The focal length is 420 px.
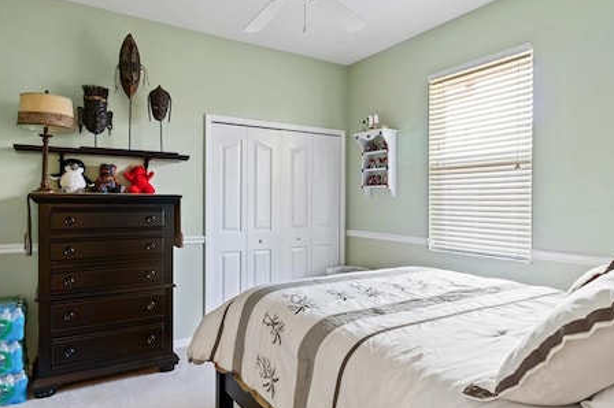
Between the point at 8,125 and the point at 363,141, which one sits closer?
the point at 8,125

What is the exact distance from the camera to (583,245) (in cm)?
256

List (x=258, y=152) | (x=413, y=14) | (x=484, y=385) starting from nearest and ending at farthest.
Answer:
(x=484, y=385) → (x=413, y=14) → (x=258, y=152)

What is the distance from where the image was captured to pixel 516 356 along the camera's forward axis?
1003 mm

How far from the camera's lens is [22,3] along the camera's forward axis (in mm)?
2943

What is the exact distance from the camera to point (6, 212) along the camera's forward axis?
2.87 meters

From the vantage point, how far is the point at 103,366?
9.11 feet

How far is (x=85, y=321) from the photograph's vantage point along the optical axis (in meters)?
2.74

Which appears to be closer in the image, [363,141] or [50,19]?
[50,19]

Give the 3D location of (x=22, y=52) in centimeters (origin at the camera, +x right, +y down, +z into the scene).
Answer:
(-200, -106, 294)

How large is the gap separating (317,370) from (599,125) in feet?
7.35

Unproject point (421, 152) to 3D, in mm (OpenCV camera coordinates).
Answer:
(1005, -449, 3684)

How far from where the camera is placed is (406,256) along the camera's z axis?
149 inches

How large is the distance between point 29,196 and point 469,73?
3.22 m

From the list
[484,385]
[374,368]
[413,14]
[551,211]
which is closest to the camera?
[484,385]

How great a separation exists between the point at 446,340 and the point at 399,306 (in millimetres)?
445

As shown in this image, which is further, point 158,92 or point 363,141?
point 363,141

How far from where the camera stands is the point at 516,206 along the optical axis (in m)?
2.95

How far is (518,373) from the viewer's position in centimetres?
97

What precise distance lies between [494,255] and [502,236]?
0.16 meters

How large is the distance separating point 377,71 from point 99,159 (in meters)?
2.66

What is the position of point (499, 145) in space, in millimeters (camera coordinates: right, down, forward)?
(1403, -422, 3064)

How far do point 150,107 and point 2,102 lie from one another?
977mm
